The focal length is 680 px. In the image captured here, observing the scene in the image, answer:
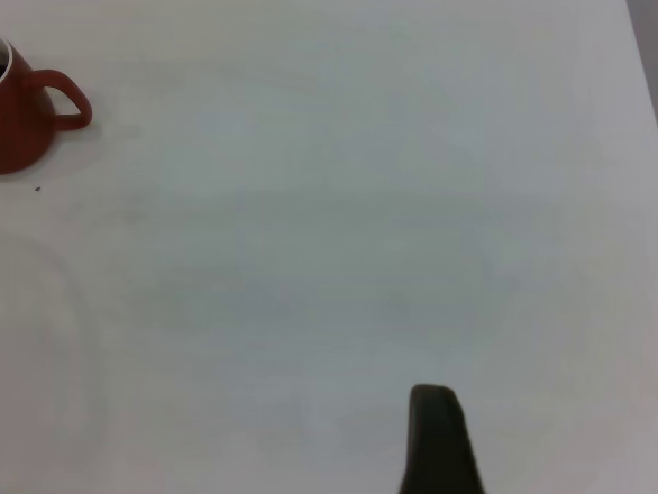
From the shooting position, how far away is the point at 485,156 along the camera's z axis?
587 mm

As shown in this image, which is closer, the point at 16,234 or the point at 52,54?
the point at 16,234

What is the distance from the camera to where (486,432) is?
0.471 meters

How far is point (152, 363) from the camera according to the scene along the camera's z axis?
1.607ft

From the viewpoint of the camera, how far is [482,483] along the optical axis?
453 mm

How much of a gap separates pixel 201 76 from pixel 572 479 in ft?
1.471

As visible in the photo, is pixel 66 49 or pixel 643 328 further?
pixel 66 49

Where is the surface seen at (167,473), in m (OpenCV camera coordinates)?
(-0.106, 0.150, 0.452)

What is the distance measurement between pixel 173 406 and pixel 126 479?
0.180ft

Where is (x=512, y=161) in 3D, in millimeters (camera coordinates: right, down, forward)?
(155, -73, 585)

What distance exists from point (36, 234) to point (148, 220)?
0.289 ft

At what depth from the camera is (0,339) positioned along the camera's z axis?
497 millimetres

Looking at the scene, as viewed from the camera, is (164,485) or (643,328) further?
(643,328)

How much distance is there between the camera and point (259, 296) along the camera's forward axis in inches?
20.38

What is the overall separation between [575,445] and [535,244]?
15.6cm

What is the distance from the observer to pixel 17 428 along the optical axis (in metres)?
0.465

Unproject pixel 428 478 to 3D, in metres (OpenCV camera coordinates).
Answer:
(0.014, 0.032, 0.094)

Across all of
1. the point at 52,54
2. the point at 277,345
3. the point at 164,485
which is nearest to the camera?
the point at 164,485

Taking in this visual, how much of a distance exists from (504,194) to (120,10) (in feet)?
1.338

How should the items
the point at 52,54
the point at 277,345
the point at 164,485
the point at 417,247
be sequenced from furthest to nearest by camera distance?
the point at 52,54 > the point at 417,247 > the point at 277,345 > the point at 164,485

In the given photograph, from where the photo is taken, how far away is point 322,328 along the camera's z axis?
50.6 cm

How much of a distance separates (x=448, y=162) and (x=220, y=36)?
0.826 feet

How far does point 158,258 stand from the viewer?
532 millimetres
